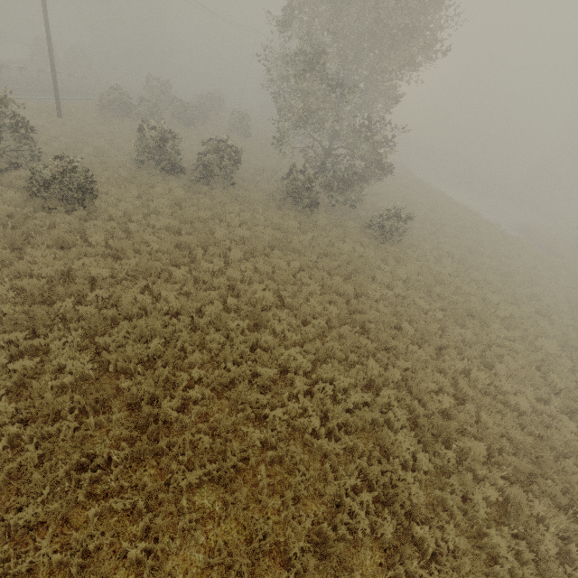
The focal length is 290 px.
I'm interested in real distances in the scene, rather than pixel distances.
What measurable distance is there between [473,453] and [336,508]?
4.03 metres

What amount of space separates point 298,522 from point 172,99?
3407 centimetres

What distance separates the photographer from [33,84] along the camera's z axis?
88.1ft

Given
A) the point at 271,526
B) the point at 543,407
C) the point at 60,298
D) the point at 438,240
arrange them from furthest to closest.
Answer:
the point at 438,240, the point at 543,407, the point at 60,298, the point at 271,526

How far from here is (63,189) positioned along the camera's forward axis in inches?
430

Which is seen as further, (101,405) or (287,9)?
(287,9)

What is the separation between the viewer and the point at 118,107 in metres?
25.3

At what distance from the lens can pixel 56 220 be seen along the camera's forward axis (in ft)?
35.1

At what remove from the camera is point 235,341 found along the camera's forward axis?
821cm

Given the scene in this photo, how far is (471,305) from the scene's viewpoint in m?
13.4

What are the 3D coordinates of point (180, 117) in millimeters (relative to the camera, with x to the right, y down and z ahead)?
(-10750, -16905, 28547)

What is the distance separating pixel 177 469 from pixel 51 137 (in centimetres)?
2012

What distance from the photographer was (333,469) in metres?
6.44

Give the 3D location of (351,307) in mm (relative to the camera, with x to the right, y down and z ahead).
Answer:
(2442, 720, 11242)

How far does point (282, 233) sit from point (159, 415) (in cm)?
994

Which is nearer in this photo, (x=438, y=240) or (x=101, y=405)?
(x=101, y=405)

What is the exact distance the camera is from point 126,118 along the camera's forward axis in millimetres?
25375

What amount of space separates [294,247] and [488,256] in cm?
1546

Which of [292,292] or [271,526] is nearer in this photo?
[271,526]

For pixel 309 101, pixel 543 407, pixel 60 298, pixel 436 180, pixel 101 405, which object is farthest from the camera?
pixel 436 180

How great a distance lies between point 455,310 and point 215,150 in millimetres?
15150

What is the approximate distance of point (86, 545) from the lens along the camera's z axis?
4410 mm

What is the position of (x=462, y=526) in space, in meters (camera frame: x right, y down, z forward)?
(3.60, 4.91, 5.98)
